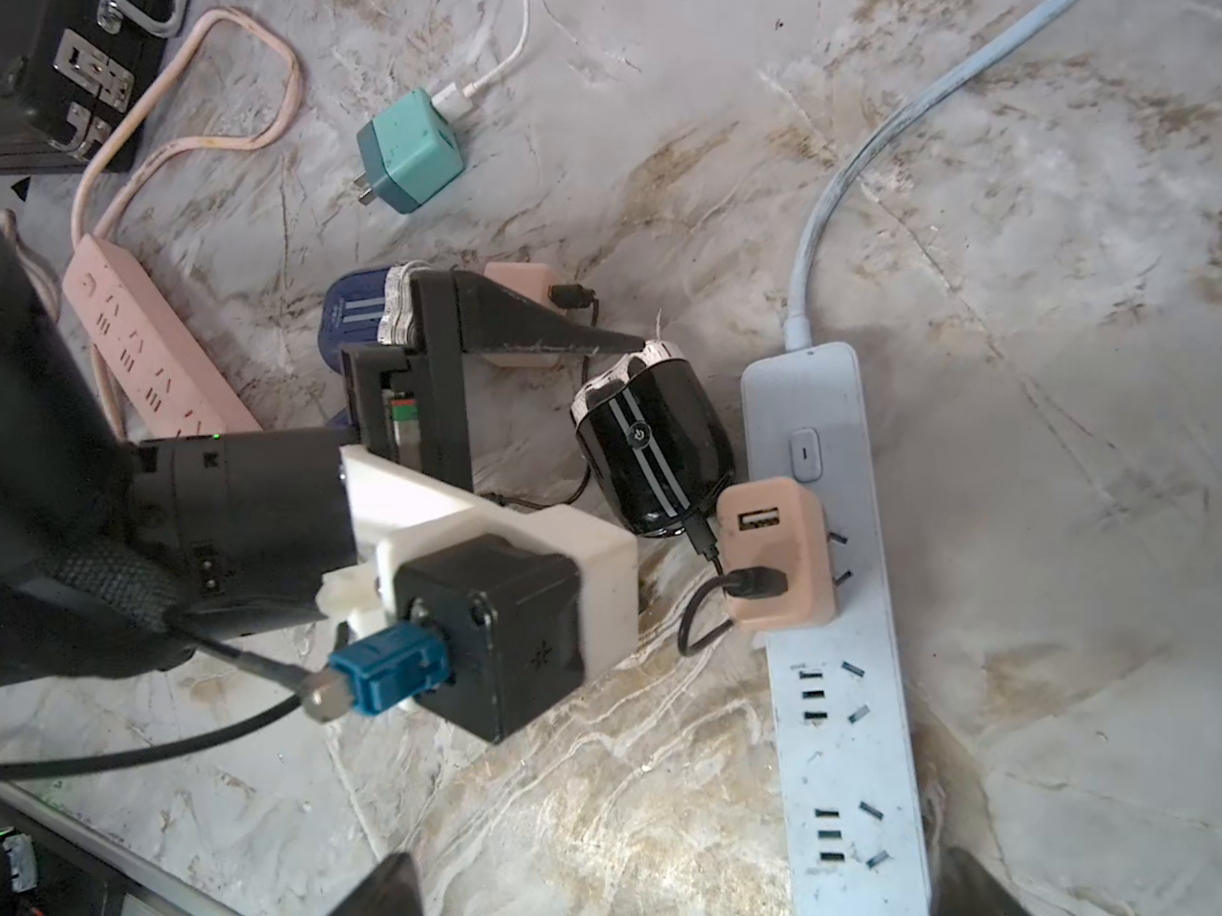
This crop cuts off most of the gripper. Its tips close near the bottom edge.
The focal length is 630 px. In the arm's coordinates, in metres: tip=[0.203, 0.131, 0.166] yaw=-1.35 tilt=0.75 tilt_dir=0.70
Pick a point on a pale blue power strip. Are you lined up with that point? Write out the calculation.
Pale blue power strip: at (848, 767)
Spot straight below the gripper: (826, 760)
Offset right in the picture: about 0.007 m
Offset up in the picture: about -0.001 m
Picture right, in the arm's axes = (cos(yaw), sin(yaw)) = (cos(-1.35), sin(-1.35)) = (0.219, -0.976)
Picture up, in the arm's axes = (-sin(yaw), cos(yaw)) = (0.976, 0.219)
Move = offset right * picture right + offset up * picture up = 0.007 * (0.219, -0.976) + (-0.001) * (0.976, 0.219) = (0.001, -0.007) m
Goal = tip + move = (0.203, 0.131) + (0.001, -0.007) = (0.204, 0.124) m
Length of the move = sqrt(0.001^2 + (-0.007)^2) = 0.007 m
Lined up (within 0.02 m)? 0.007 < 0.02, so yes
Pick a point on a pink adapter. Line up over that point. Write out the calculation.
Pink adapter: at (774, 553)
Spot straight below the gripper: (826, 760)
Offset right in the picture: about -0.004 m
Offset up in the picture: about 0.059 m
Picture right, in the arm's axes = (cos(yaw), sin(yaw)) = (cos(-1.35), sin(-1.35)) = (0.219, -0.976)
Picture up, in the arm's axes = (-sin(yaw), cos(yaw)) = (0.976, 0.219)
Move = offset right * picture right + offset up * picture up = -0.004 * (0.219, -0.976) + 0.059 * (0.976, 0.219) = (0.057, 0.017) m
Goal = tip + move = (0.203, 0.131) + (0.057, 0.017) = (0.260, 0.148) m
Length of the move = sqrt(0.057^2 + 0.017^2) = 0.059 m
Lined up already (within 0.02 m)? 0.059 >= 0.02, so no
